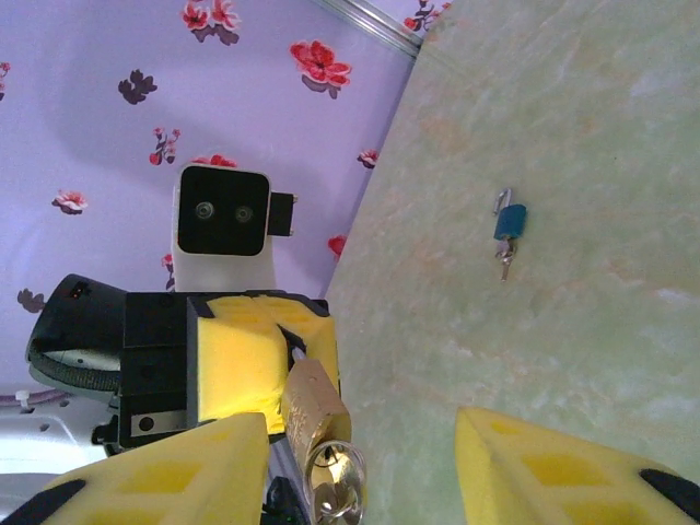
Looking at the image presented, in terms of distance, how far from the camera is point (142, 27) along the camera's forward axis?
2.212 feet

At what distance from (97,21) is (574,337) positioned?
2.576 feet

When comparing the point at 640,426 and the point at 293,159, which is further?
the point at 293,159

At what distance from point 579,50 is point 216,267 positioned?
1.112ft

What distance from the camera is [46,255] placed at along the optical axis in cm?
65.0

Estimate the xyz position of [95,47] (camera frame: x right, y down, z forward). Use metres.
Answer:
(-0.400, -0.336, 0.655)

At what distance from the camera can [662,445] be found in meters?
0.190

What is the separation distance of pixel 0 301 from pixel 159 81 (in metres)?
0.417

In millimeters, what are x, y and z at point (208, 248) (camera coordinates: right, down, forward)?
(-69, -7, 202)

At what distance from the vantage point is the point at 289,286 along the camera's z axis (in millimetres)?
777

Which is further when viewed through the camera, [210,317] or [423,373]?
[423,373]

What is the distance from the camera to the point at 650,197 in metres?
0.241

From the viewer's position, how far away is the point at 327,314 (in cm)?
16.8

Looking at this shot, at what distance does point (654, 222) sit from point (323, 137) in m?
0.630

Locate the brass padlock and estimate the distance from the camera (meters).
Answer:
(312, 410), 0.106 meters

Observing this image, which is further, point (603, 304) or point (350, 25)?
point (350, 25)

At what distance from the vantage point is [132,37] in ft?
2.199

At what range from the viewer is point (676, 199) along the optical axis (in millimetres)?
227
